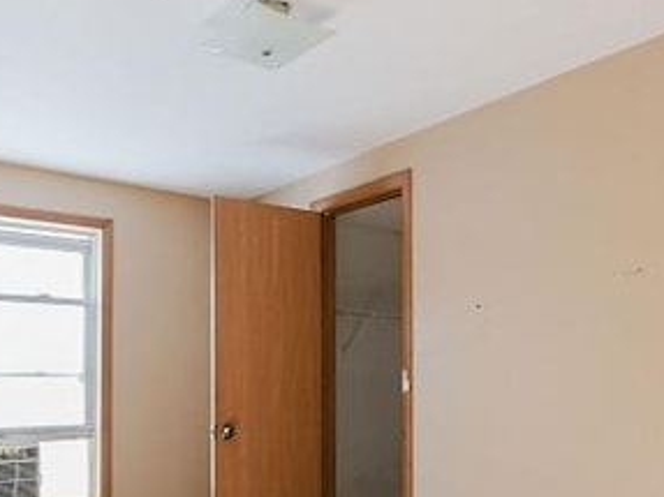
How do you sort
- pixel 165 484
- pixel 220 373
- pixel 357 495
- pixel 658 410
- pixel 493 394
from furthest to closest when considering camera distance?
pixel 357 495, pixel 165 484, pixel 220 373, pixel 493 394, pixel 658 410

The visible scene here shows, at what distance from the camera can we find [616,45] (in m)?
2.32

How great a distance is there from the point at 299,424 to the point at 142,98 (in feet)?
5.33

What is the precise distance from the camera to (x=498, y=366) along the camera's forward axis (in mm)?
2567

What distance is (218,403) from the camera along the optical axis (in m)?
3.09

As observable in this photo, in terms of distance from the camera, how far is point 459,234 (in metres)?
2.80

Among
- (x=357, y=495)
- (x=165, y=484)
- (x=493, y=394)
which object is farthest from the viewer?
(x=357, y=495)

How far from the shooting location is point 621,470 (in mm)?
2146

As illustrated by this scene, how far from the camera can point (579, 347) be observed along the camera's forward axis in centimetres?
232

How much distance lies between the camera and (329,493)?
133 inches

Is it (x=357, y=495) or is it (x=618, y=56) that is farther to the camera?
(x=357, y=495)

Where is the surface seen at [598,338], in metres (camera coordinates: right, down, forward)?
(0.84, 0.30, 2.27)

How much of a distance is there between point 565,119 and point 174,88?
4.41 feet

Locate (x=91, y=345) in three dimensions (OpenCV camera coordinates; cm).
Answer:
(-126, 51, 362)

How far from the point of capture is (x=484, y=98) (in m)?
2.72

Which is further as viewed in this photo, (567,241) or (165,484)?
(165,484)

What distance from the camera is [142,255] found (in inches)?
150

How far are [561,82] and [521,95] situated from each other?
0.16 m

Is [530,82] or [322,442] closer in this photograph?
[530,82]

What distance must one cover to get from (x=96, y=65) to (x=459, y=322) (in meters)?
1.58

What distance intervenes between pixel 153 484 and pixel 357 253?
1.91m

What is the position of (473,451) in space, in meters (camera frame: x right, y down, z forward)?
(0.52, 0.77, 2.60)

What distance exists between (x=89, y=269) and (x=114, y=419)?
31.4 inches
